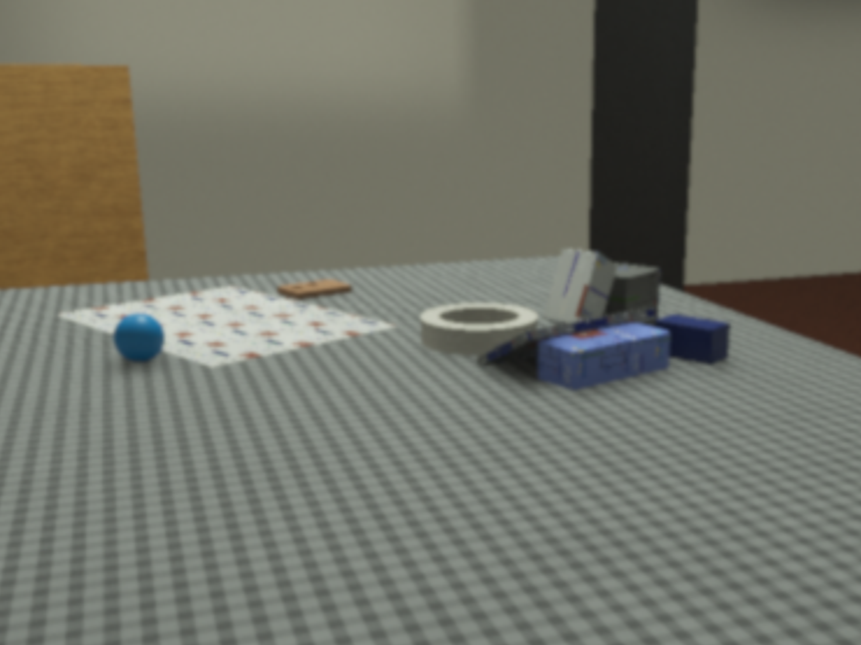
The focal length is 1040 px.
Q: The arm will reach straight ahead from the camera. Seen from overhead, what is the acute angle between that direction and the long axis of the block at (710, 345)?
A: 47°
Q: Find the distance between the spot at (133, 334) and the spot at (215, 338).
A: 0.113 meters
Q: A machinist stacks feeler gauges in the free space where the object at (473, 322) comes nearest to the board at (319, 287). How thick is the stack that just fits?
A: 0.218 meters
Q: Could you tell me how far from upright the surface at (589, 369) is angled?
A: 0°
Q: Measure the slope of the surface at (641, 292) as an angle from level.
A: 90°
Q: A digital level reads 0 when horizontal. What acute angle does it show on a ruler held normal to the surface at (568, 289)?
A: 27°
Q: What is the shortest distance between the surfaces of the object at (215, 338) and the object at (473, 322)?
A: 0.047 meters
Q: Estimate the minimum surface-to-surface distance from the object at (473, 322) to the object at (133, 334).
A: 0.225 meters
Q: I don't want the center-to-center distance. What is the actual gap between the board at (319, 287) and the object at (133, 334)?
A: 0.253 meters
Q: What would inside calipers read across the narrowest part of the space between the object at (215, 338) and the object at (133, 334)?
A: 0.017 meters
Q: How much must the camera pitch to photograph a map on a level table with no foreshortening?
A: 77°
